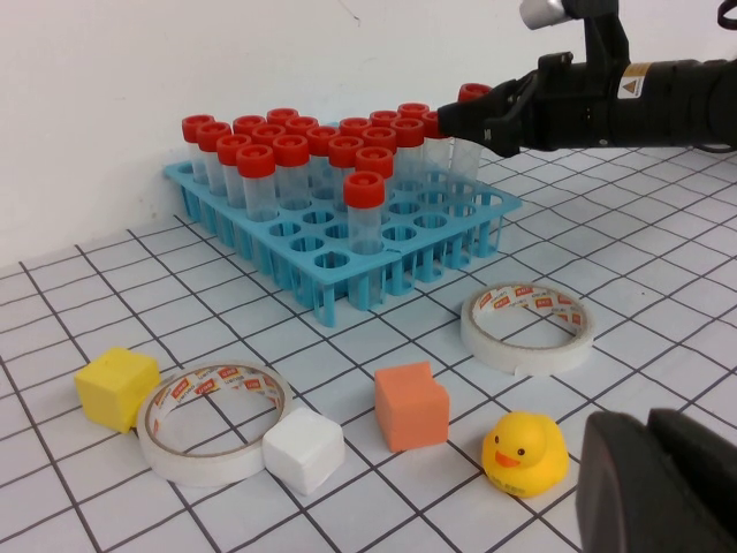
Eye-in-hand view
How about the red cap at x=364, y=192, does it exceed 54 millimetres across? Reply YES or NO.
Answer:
NO
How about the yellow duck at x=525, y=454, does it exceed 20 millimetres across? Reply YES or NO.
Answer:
YES
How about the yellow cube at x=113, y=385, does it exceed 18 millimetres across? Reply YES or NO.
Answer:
YES
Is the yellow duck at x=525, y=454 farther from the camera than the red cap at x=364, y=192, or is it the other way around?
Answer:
the red cap
